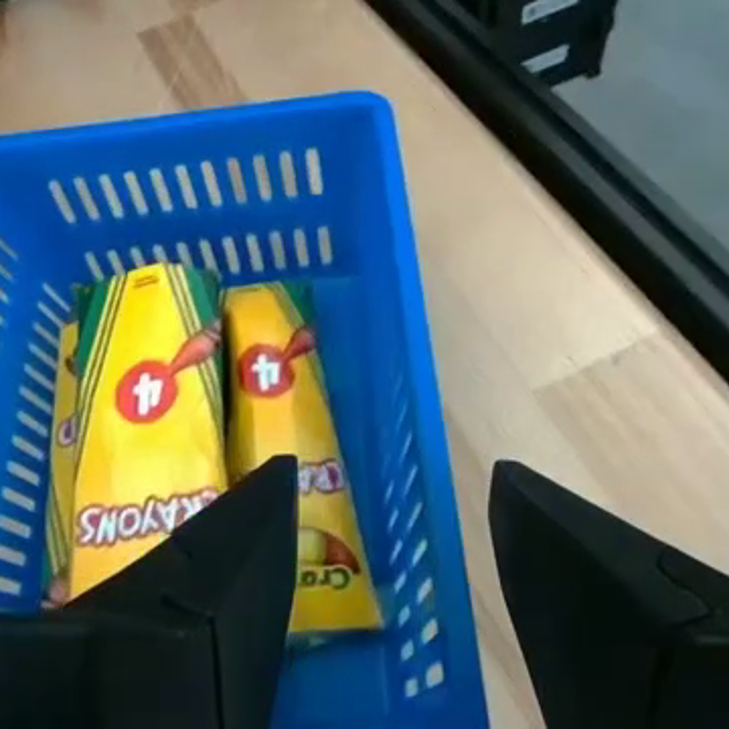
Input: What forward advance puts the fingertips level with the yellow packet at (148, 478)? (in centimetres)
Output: About 3 cm along the axis.
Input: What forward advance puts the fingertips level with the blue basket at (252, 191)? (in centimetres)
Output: About 10 cm along the axis.
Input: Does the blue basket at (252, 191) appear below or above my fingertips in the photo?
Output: In the photo, the blue basket at (252, 191) is above the fingertips.
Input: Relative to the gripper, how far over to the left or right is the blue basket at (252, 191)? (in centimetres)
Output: Roughly 3 cm to the left for the blue basket at (252, 191).
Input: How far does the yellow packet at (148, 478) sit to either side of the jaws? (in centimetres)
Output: 5 cm to the left.
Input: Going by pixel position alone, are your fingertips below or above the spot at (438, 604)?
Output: The fingertips appear above the spot at (438, 604) in the frame.
